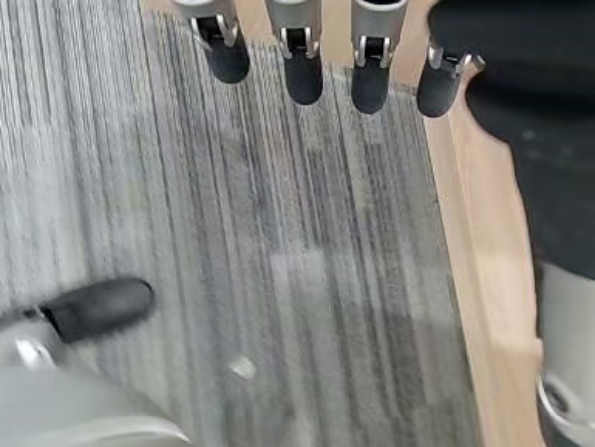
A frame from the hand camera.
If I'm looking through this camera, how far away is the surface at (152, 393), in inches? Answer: 23.5 in
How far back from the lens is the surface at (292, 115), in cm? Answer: 68.7 cm
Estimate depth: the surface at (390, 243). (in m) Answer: 0.714 m
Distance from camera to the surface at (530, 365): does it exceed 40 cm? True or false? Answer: true
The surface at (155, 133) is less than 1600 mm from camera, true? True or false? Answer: true
